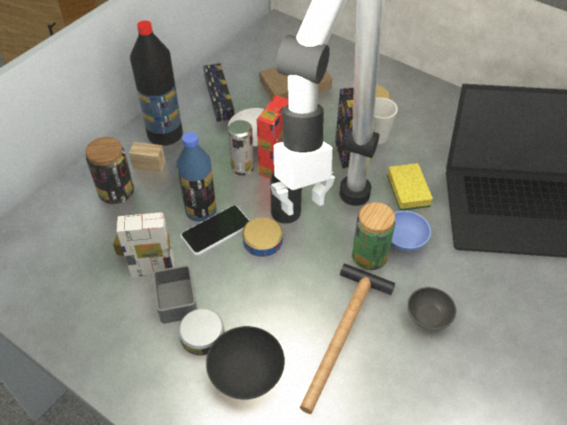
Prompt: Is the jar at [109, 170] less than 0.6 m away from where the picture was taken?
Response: No.

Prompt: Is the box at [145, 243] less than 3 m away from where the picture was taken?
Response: Yes.

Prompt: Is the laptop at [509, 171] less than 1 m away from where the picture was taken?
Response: No.

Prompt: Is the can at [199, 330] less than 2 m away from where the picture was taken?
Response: Yes.

